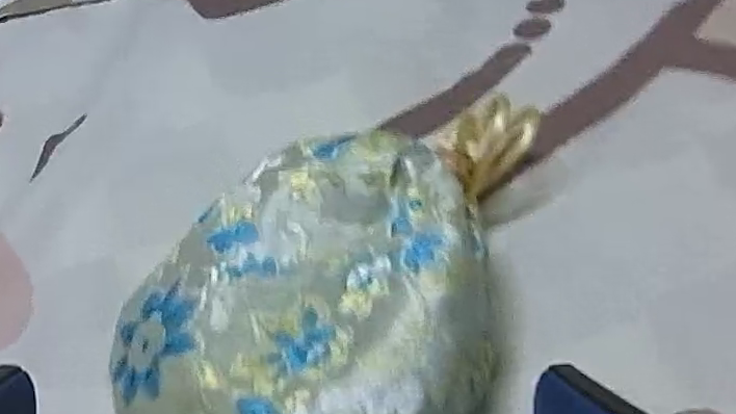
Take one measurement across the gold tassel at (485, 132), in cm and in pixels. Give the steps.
Physical size ≈ 1.8 cm
Opposite edges: (467, 111), (516, 168)
Size in pixels = √((516 - 467)² + (168 - 111)²) = 75 px
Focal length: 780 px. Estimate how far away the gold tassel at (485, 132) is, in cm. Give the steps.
Distance from the camera = focal length · physical size / size in pixels = 780 · 1.8 / 75 = 18.7 cm
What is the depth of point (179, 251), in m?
0.18
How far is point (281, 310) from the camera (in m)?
0.15
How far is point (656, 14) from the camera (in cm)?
21.6
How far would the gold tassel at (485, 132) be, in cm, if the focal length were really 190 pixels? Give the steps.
Distance from the camera = focal length · physical size / size in pixels = 190 · 1.8 / 75 = 4.6 cm
